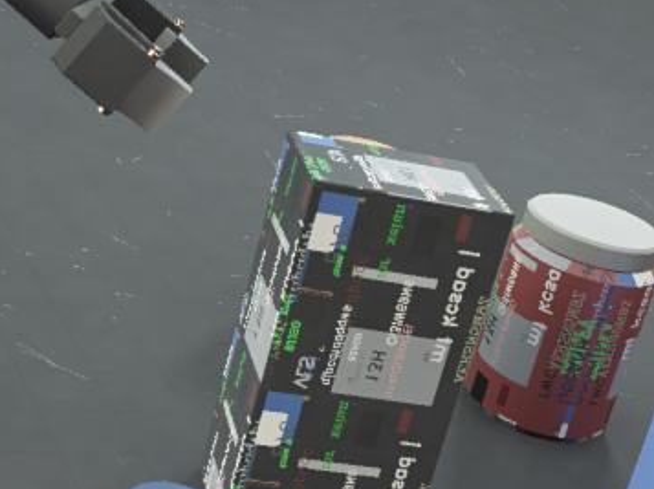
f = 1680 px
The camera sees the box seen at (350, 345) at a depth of 73.2 cm.
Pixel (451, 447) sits 90.4 cm from the camera.
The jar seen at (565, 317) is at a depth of 91.2 cm.
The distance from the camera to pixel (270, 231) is 75.5 cm.
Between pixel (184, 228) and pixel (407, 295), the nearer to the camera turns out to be pixel (407, 295).
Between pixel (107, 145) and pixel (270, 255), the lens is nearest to pixel (270, 255).
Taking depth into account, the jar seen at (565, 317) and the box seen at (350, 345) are 21.6 cm apart.
